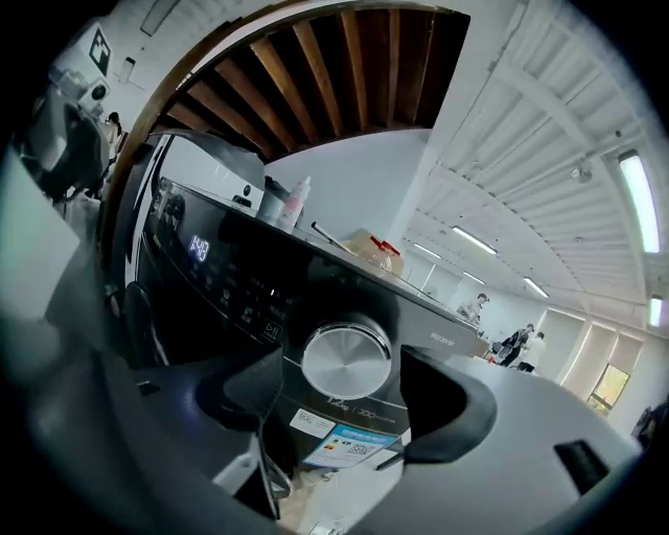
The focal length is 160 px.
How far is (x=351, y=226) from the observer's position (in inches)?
62.59

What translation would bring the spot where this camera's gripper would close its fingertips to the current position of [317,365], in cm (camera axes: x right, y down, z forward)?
(-0.7, 1.7, -0.4)

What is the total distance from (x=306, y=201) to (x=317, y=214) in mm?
196

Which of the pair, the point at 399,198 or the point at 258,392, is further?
the point at 399,198

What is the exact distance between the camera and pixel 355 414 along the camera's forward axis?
0.379 ft

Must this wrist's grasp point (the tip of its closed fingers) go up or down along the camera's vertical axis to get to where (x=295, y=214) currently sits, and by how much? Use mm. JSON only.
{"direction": "up", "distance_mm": 271}

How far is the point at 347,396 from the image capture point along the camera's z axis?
100mm

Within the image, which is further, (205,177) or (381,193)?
(381,193)

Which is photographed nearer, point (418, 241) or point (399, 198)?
point (399, 198)

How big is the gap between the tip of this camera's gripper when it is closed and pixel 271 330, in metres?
0.05

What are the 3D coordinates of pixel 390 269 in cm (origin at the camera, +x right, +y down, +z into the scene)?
(32.2, 0.6, 92.3)

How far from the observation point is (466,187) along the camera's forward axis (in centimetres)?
185.3

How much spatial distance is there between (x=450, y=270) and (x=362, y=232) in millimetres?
5345

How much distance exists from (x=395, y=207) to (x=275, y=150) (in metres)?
1.55

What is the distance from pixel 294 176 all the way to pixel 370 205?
911 millimetres

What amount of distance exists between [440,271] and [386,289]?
641.5cm

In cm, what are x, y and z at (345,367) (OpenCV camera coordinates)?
(0.6, 7.0, 10.0)

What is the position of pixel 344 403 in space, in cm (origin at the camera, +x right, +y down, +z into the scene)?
(0.7, 12.1, 11.6)

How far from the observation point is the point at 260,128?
3.824ft

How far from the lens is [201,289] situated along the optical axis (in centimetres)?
13.4

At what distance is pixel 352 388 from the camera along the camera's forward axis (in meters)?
0.10

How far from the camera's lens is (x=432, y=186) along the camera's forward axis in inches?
97.60

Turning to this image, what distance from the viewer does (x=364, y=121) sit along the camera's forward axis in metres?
1.28

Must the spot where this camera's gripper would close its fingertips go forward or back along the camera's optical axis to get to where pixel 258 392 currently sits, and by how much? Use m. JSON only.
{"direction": "back", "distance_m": 0.047}

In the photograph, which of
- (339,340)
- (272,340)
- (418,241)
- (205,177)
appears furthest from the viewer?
(418,241)

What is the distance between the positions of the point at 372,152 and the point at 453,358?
1.89 meters

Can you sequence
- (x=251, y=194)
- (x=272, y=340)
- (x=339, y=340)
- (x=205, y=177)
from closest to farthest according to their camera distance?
(x=339, y=340) < (x=272, y=340) < (x=205, y=177) < (x=251, y=194)
